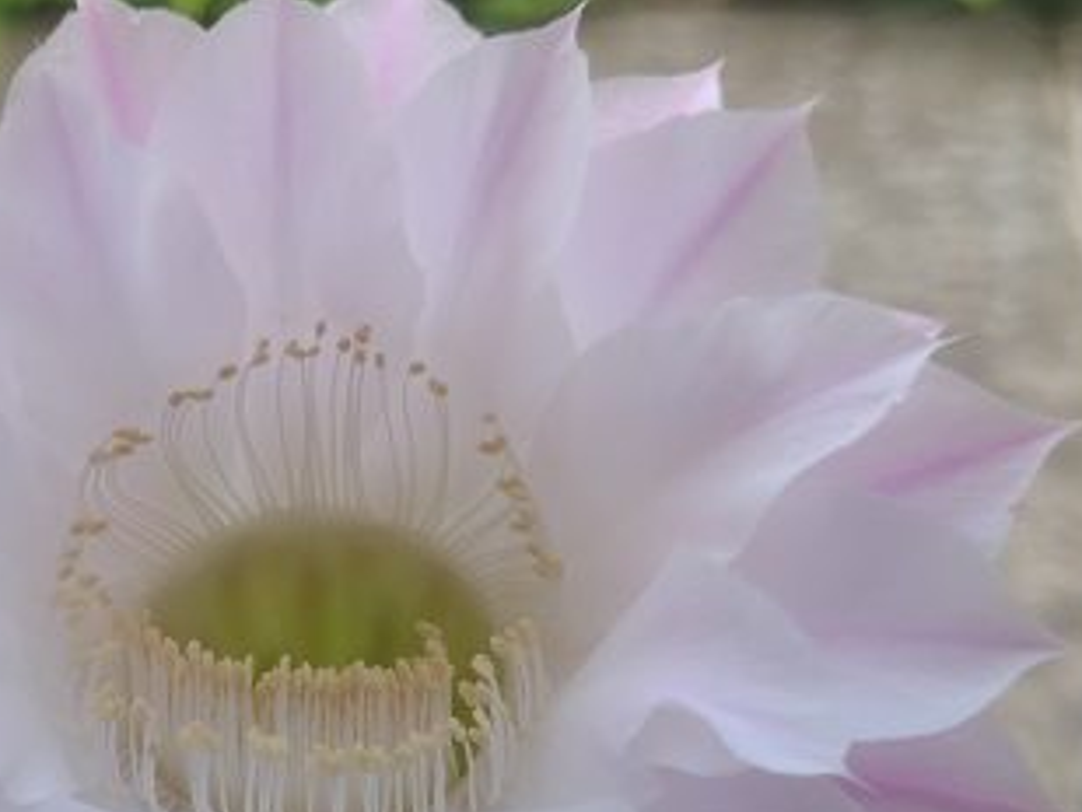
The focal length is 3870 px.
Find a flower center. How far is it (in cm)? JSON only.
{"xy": [309, 600], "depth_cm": 31.0}
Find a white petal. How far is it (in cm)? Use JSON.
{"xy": [495, 208], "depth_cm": 27.4}
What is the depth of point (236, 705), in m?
0.295
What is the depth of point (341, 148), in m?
0.276
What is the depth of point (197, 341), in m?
0.283
